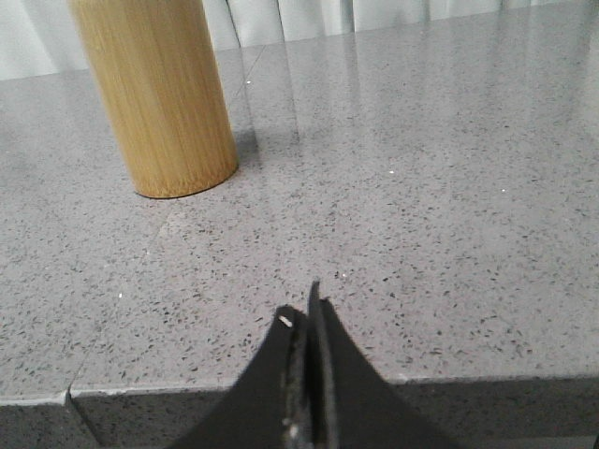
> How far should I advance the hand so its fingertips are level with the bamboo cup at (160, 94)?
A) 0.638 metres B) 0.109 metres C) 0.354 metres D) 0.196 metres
D
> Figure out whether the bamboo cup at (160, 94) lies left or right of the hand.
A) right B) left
B
